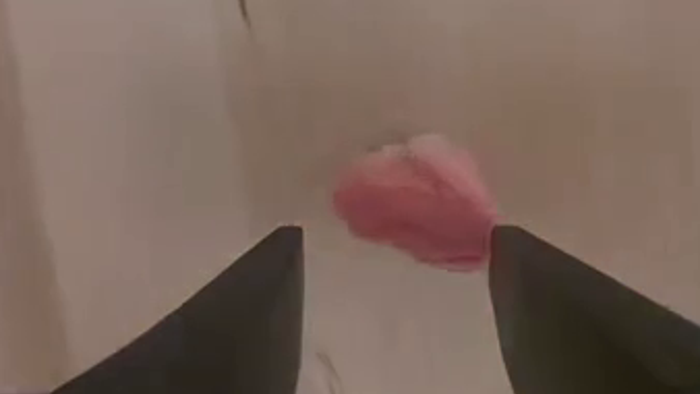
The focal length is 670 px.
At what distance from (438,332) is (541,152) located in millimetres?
42

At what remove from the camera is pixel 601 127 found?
126mm

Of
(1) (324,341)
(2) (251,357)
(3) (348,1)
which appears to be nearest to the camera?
(2) (251,357)

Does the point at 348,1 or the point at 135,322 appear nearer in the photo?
the point at 348,1

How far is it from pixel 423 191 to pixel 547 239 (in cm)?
2.7

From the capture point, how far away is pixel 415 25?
122 millimetres

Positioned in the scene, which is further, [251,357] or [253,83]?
[253,83]

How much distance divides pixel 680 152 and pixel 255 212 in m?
0.08

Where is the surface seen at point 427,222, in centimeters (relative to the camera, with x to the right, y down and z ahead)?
(1.5, 0.5, 13.1)

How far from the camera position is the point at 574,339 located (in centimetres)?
7.8

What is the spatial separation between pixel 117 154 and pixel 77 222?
17 mm

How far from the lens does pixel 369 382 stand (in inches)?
5.69

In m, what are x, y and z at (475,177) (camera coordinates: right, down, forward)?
(0.024, -0.004, 0.130)

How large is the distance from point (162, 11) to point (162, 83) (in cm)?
1.4

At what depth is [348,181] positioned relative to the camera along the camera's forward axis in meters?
0.13

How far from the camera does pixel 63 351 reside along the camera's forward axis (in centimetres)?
14.7

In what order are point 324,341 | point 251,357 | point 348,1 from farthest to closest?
point 324,341 → point 348,1 → point 251,357

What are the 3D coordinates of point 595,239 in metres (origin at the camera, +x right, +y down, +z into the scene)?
(0.048, 0.008, 0.133)

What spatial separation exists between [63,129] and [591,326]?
0.345 ft

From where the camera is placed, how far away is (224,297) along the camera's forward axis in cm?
7.9

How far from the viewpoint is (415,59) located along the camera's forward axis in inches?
4.89

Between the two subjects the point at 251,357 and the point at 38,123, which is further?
the point at 38,123

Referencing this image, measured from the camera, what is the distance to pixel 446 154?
0.420 feet
